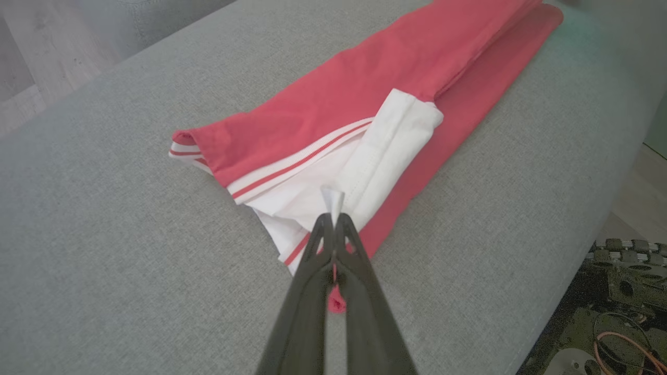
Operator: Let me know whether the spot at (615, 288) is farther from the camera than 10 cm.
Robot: yes
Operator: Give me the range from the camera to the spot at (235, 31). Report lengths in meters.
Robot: 0.285 m
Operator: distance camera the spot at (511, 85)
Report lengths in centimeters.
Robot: 25.5 cm
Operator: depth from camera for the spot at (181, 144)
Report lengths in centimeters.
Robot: 17.6 cm
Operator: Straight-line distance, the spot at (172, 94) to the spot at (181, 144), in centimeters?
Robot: 10.5 cm
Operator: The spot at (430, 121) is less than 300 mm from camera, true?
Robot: yes
